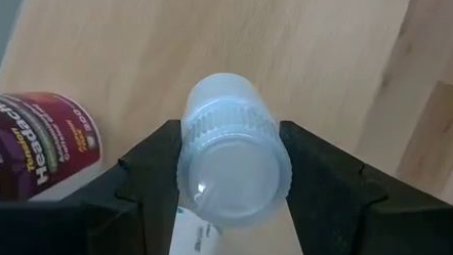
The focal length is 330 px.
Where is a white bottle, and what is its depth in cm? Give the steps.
Position in the image: (234, 164)
Opposite edges: (181, 150), (285, 150)
Size in pixels = 285 - 181 = 104 px
Physical size ~ 2.7 cm
Depth = focal length * physical size / size in pixels = 330 * 2.7 / 104 = 8.6 cm
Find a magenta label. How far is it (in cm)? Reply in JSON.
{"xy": [26, 133], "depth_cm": 12.9}
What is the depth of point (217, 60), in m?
0.182
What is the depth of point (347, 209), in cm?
6.3
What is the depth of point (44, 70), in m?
0.184
